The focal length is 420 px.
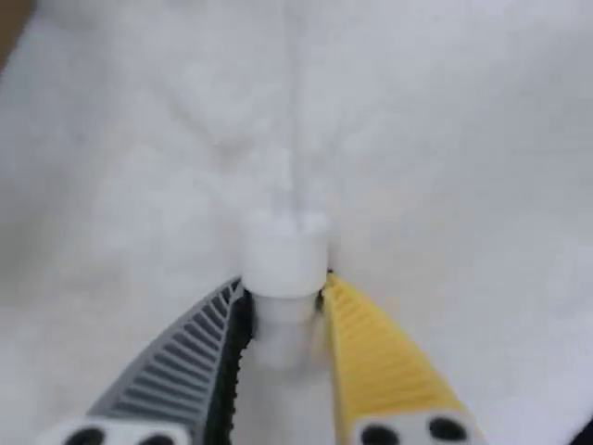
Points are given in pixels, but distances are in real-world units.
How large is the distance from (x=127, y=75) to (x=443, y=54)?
3.56 inches

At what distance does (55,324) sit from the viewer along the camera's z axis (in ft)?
0.473

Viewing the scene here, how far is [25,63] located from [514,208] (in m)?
0.150

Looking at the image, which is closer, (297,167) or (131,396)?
(131,396)

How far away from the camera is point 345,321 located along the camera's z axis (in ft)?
0.357

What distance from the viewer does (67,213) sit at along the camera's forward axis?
0.135m

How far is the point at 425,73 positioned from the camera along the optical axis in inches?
4.59

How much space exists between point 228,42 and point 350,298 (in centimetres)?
8.0

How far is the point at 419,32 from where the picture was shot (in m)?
0.114

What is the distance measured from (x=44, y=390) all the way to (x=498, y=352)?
15.6cm

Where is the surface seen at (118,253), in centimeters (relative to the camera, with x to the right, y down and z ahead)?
(-5.9, 0.9, 13.7)

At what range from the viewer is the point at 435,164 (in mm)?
122

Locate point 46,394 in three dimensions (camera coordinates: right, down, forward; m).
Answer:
(-0.090, 0.061, 0.150)

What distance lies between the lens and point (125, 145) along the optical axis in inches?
5.06

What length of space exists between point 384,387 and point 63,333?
0.373 ft

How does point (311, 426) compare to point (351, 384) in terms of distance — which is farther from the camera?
point (311, 426)

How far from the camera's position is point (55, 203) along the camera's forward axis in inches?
5.28

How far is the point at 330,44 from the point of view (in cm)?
11.7

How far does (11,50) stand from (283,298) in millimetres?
108

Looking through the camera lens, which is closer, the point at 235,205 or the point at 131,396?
the point at 131,396

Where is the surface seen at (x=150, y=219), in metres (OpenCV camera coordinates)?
(-0.047, -0.002, 0.134)
